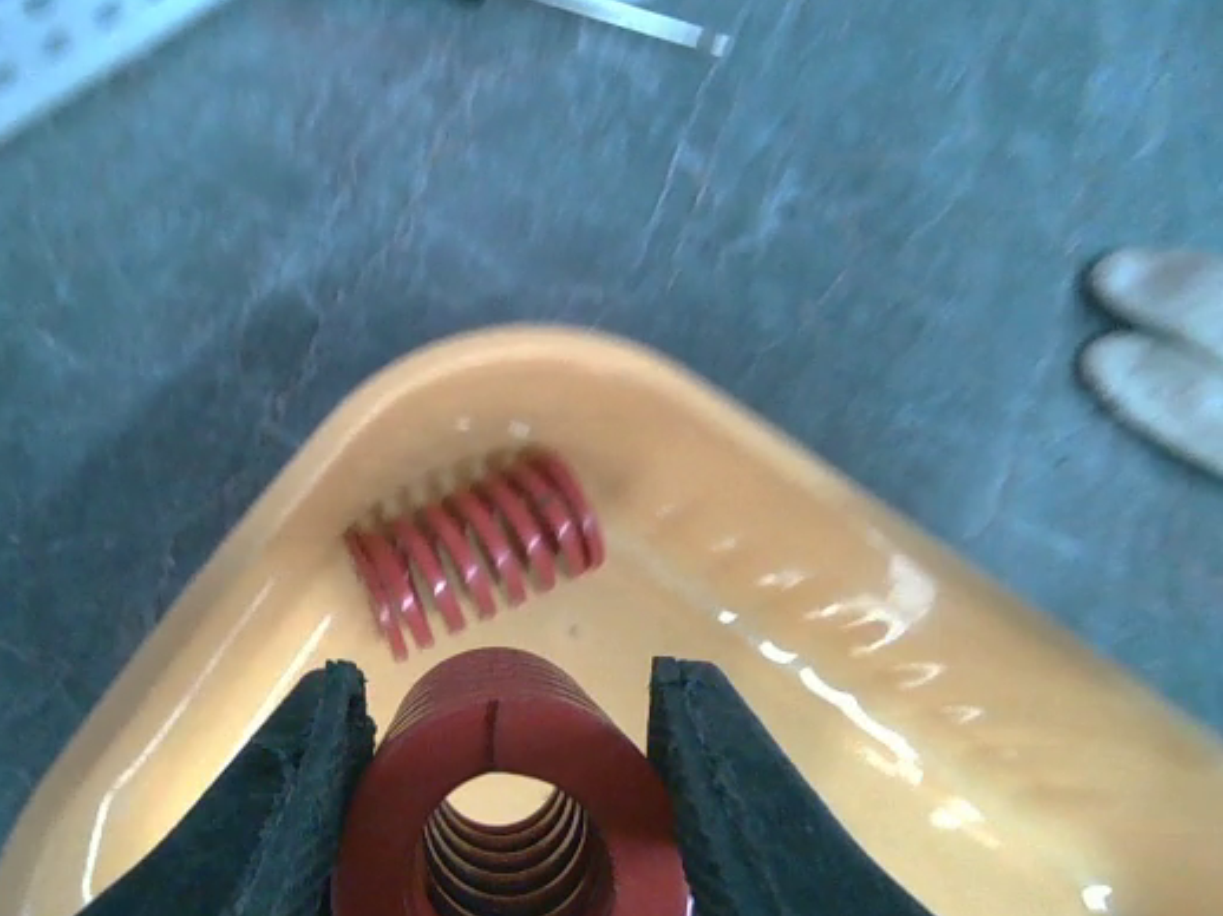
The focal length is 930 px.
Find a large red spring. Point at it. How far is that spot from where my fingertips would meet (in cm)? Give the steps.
Where the fingertips would meet: pixel (528, 756), depth ≈ 9.5 cm
Large red spring: pixel (511, 530), depth ≈ 19.4 cm
Ahead = object depth - fingertip depth = 19.4 - 9.5 = 9.9 cm
Right of the fingertips ≈ -0.3 cm
Down from the fingertips ≈ -1.3 cm
Straight-line distance = √(ahead² + right² + down²) = √(9.9² + (-0.3)² + (-1.3)²) = 10.0 cm
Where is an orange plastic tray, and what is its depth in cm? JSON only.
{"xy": [1065, 822], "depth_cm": 21.9}
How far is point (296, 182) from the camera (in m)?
0.245
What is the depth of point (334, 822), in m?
0.078
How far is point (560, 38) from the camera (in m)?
0.272
